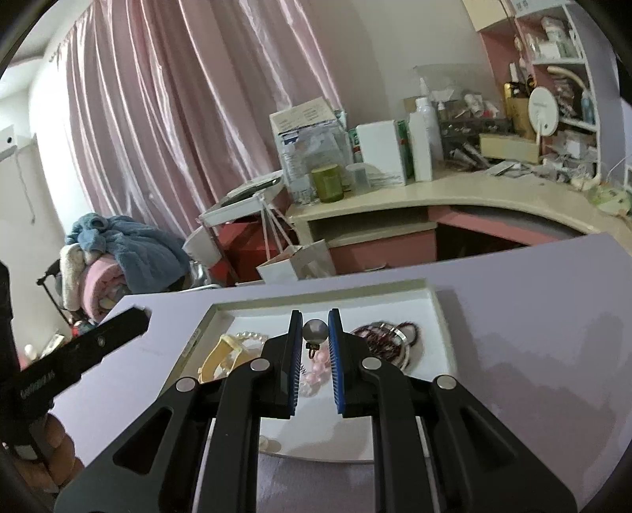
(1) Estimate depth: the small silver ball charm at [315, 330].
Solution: 12.0 centimeters
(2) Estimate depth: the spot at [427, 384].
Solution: 7.0 centimeters
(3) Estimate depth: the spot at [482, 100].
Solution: 62.6 centimeters
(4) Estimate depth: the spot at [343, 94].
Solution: 73.9 centimeters
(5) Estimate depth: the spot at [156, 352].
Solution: 31.3 centimeters
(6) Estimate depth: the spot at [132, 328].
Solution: 11.5 centimeters
